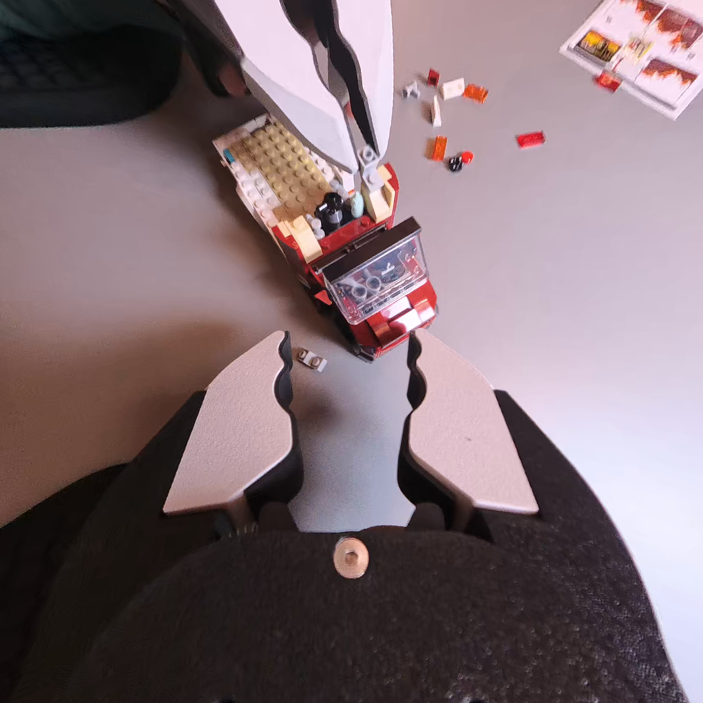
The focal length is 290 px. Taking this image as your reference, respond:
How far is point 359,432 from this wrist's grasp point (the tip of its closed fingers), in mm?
64

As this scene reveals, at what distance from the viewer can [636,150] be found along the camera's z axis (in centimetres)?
20.5

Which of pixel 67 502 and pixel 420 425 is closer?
pixel 420 425

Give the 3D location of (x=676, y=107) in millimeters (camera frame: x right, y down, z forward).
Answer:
(231, -174, 210)

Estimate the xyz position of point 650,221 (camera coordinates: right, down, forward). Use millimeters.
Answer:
(197, -86, 195)

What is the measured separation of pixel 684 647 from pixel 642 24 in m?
0.407

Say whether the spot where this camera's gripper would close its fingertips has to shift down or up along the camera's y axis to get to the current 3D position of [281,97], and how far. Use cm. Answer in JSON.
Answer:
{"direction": "up", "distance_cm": 9.2}

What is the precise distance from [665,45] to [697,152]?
91 millimetres

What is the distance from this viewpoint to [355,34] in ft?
0.375

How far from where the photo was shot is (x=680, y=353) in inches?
6.98

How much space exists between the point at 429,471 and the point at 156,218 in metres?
0.240

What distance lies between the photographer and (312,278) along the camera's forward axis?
0.163 m

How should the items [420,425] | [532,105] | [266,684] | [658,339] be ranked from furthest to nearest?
[532,105], [658,339], [420,425], [266,684]

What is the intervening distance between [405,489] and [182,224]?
0.222 meters

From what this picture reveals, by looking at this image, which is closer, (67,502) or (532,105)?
(67,502)

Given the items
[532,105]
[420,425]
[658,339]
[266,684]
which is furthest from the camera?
[532,105]

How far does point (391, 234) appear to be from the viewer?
13.1cm

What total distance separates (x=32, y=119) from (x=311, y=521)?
0.346m

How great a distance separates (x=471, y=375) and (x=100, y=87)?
0.311m

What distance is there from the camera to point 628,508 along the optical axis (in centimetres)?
16.2

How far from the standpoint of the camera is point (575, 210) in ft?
0.650

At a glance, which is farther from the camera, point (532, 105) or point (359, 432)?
point (532, 105)

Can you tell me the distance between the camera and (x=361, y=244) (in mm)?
142

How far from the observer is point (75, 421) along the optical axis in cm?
18.0

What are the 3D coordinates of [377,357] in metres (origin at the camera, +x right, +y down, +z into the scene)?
(0.015, 0.004, 0.173)

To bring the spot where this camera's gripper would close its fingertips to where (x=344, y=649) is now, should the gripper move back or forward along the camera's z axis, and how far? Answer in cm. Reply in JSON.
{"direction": "back", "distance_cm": 10.4}

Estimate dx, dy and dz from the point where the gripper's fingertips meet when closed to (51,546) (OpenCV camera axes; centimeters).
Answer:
(-14.9, 10.6, 0.3)
